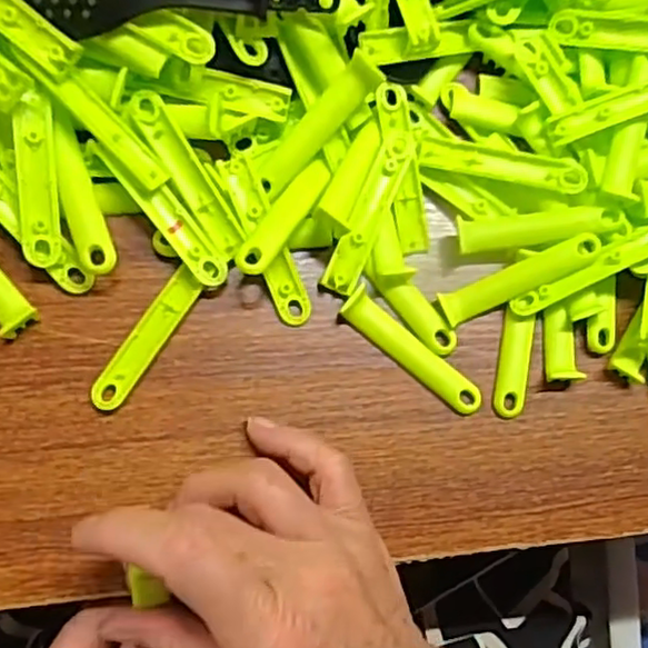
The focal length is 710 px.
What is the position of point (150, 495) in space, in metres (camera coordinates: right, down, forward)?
(-0.072, 0.073, 0.300)

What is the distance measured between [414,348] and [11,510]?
0.595 feet

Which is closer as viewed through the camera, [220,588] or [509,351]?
[220,588]

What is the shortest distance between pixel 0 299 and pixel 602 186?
0.868ft

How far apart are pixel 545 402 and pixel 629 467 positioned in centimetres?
5.1

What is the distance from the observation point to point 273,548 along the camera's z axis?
252mm

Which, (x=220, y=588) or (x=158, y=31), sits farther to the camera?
(x=158, y=31)

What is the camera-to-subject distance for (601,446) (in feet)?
1.052

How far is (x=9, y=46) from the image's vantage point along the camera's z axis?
301 millimetres

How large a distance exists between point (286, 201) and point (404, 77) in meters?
0.084

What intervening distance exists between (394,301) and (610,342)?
10.4 centimetres

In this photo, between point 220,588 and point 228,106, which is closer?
point 220,588

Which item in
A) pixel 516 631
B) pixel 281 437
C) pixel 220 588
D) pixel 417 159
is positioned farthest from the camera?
pixel 516 631

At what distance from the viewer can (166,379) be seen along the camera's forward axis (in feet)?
1.022

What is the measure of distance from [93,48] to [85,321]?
0.110m

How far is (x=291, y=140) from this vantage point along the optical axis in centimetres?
31.9

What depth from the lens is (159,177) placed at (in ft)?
1.013

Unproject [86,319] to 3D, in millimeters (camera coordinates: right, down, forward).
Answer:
(-101, -1, 314)

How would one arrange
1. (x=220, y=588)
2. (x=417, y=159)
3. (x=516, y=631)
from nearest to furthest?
(x=220, y=588) → (x=417, y=159) → (x=516, y=631)

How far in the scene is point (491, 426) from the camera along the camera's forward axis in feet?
1.043

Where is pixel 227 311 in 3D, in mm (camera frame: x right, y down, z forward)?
(-42, -5, 319)

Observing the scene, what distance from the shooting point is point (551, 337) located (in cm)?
32.6

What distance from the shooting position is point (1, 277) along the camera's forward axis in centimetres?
31.3
